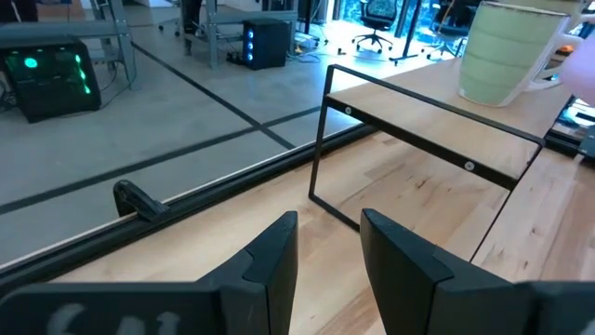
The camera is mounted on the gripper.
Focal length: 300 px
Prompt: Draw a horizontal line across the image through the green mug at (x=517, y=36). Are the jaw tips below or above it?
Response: below

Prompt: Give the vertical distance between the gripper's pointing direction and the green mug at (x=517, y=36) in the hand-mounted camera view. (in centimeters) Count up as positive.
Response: +8.0

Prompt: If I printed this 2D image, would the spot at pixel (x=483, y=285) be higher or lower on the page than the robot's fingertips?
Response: lower

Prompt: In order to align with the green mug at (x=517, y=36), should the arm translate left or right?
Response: right

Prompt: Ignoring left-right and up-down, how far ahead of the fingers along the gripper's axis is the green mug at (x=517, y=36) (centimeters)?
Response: 24.4

